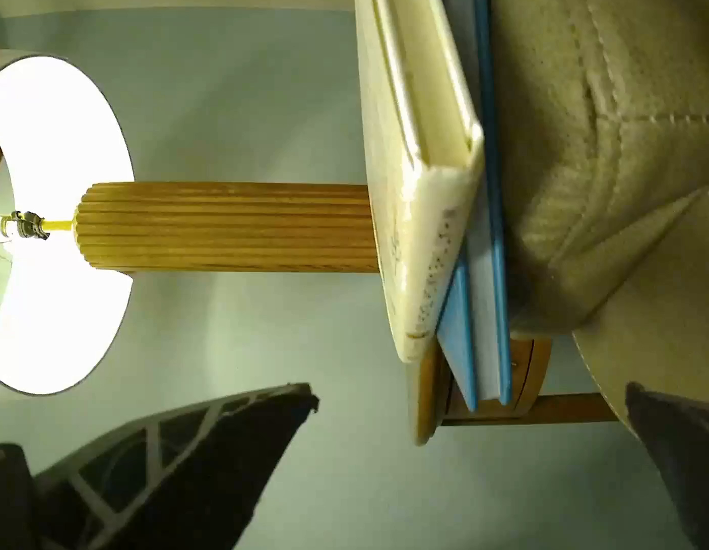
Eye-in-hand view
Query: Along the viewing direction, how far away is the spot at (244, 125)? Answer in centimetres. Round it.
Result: 118 centimetres
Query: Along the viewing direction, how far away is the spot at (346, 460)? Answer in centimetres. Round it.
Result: 92 centimetres
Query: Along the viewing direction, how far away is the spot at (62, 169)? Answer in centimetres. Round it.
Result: 88 centimetres
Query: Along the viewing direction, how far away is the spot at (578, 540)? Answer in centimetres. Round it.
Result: 84 centimetres
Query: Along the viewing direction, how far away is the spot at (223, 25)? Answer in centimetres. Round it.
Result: 130 centimetres
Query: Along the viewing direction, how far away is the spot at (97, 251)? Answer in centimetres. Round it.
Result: 66 centimetres
